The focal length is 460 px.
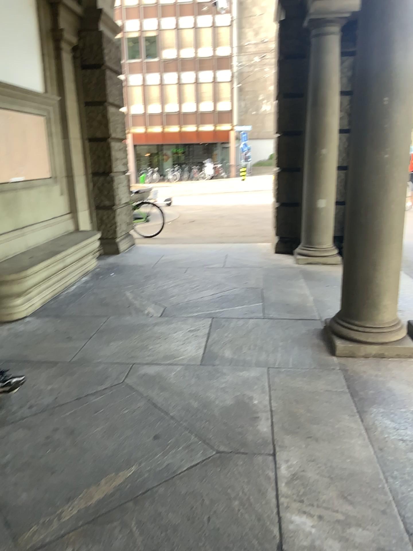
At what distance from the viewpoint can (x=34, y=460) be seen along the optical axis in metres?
2.29

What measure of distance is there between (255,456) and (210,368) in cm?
101

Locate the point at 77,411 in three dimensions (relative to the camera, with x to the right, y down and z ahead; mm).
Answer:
(-763, 842, 2729)

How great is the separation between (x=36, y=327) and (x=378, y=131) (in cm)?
319

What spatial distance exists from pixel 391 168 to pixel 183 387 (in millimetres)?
2053

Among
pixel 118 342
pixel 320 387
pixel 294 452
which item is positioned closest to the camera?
pixel 294 452

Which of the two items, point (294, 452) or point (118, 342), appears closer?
point (294, 452)

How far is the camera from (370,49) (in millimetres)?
3123

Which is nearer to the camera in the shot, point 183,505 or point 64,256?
point 183,505

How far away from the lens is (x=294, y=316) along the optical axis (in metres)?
4.24

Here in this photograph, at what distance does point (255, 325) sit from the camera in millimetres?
4051

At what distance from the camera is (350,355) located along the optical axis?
340cm

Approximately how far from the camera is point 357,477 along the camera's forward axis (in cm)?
213

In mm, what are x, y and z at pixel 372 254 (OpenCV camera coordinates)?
(1208, -112, 3326)

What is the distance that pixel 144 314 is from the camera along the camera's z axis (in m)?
4.36

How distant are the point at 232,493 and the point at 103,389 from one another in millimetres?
1228

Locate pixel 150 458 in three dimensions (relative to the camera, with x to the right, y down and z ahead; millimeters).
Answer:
(-276, 946, 2297)

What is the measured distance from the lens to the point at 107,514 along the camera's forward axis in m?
1.94

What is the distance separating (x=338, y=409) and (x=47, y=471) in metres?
1.63

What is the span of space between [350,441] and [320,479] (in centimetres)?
37

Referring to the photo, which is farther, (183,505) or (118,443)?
(118,443)

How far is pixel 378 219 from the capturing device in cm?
325

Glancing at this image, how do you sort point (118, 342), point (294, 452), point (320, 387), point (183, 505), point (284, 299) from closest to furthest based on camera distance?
point (183, 505) → point (294, 452) → point (320, 387) → point (118, 342) → point (284, 299)
